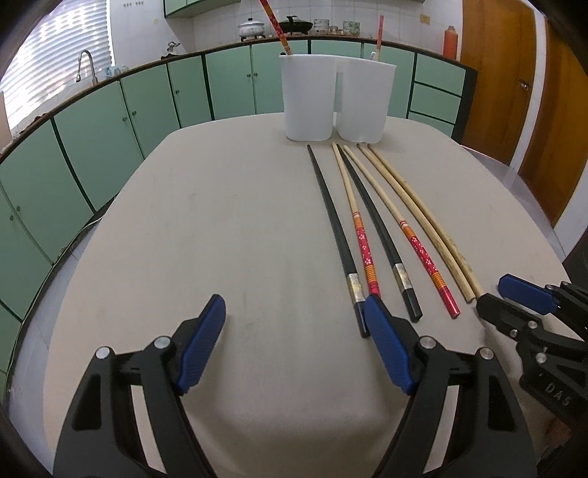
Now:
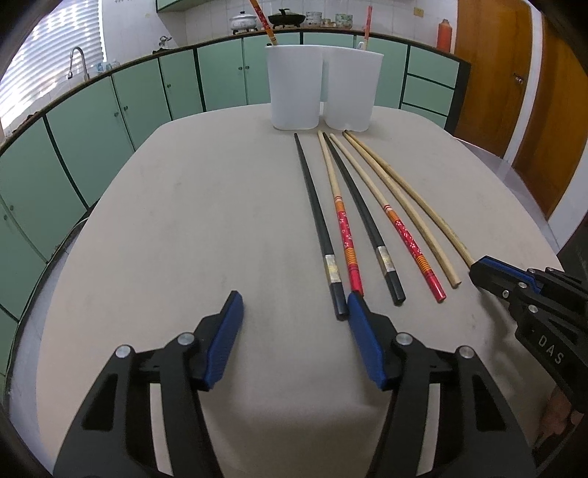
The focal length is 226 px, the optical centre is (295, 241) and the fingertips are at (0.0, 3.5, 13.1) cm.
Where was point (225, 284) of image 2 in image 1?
[245, 299]
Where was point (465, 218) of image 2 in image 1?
[478, 233]
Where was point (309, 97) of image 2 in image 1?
[323, 109]
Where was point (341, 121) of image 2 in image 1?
[354, 132]
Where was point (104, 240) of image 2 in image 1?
[116, 249]
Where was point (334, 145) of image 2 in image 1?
[349, 158]
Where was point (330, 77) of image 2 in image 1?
[344, 88]
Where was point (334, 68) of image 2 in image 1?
[348, 79]
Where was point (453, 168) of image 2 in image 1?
[464, 181]
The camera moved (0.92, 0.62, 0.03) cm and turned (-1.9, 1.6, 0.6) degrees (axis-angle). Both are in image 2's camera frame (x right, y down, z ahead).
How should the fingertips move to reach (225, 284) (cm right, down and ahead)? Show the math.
Same point in image 1: (245, 299)
Lens distortion: too large to triangulate
Depth by eye ~ 13.3 cm
Right of the camera ~ -4.3 cm
Down from the camera ~ 2.6 cm
Offset = (right, down, depth) - fingertips = (-4.3, 2.6, 13.3) - (0.0, 3.5, 13.1) = (-4.3, -0.9, 0.2) cm
Between the fingers? maybe
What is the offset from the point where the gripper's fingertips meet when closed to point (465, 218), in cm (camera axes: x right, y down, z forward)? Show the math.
Same point in image 1: (478, 233)
Lens distortion: too large to triangulate
Depth by eye ~ 16.9 cm
Right of the camera ~ 16.1 cm
Down from the camera ~ -2.2 cm
Offset = (right, down, depth) - fingertips = (16.1, -2.2, 16.9) - (0.0, 3.5, 13.1) = (16.1, -5.7, 3.8) cm
Between the fingers? no
